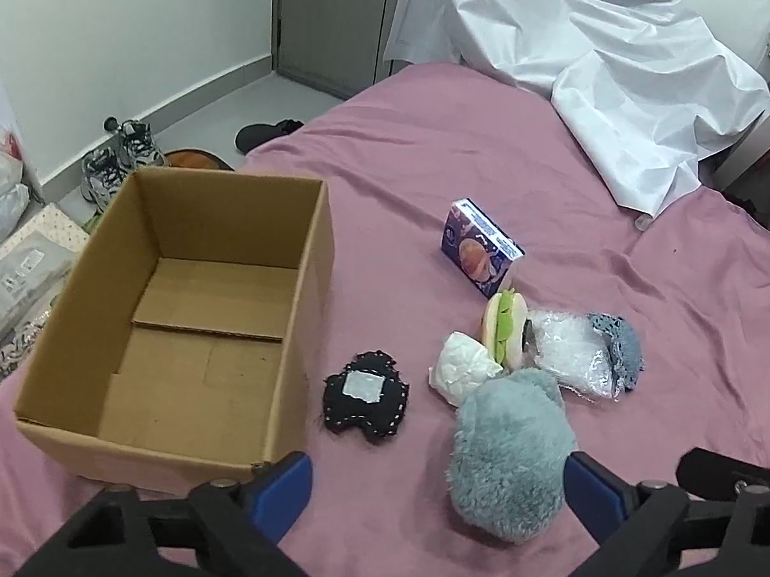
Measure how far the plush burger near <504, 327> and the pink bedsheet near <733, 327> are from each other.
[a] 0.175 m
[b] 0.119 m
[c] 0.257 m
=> c
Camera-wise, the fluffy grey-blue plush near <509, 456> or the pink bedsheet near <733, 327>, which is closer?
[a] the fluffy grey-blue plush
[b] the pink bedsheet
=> a
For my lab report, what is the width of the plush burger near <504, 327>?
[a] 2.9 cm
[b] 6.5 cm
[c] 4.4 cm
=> a
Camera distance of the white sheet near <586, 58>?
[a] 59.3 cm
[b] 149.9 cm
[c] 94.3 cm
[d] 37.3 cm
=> a
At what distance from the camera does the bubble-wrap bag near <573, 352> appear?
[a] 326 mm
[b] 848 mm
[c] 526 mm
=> a
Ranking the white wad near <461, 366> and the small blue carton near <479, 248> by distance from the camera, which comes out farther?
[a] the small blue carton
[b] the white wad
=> a
